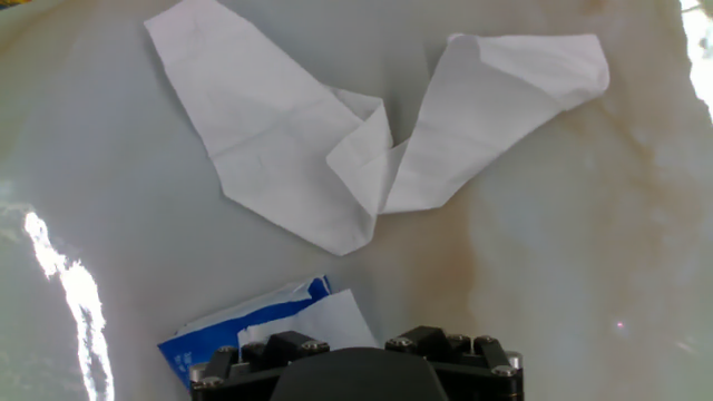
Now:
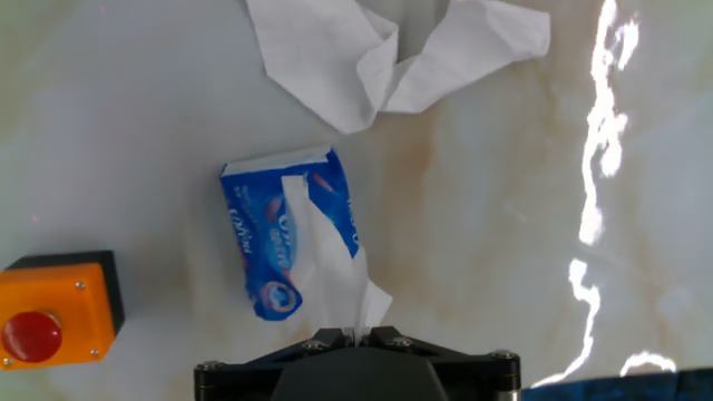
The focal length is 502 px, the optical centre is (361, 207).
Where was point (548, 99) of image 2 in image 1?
[636, 151]
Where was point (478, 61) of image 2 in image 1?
[505, 117]
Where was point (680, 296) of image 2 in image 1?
out of view
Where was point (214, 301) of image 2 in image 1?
out of view
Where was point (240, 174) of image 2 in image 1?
[183, 336]
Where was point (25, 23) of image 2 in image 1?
out of view
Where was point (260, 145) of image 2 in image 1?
[228, 290]
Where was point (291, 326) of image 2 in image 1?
out of view
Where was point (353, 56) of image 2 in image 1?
[326, 148]
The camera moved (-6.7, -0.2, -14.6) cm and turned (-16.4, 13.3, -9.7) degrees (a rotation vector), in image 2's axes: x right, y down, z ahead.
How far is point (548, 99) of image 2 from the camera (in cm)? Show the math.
Match in image 1: (636, 151)
Lens distortion: small
Without the rotation = (636, 151) rotated by (16.4, -13.3, 9.7) degrees = (528, 47)
Parallax in y = 47 - 99 = -52 px
Pixels from centre = 47 - 207 = -160 px
Depth = (focal length · move down - pixels from centre · move ahead) / parallax = (502 · (-0.2) - (-160) · (-14.6)) / (-52) = (-100.4 - 2336) / (-52) = -2436.4 / (-52) = 46.9 cm
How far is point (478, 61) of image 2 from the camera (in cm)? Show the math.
Match in image 1: (505, 117)
Lens distortion: small
Without the rotation = (505, 117) rotated by (16.4, -13.3, 9.7) degrees = (418, -18)
Parallax in y = -18 - 61 = -79 px
Pixels from centre = -18 - 207 = -225 px
Depth = (focal length · move down - pixels from centre · move ahead) / parallax = (502 · (-0.2) - (-225) · (-14.6)) / (-79) = (-100.4 - 3285) / (-79) = -3385.4 / (-79) = 42.9 cm
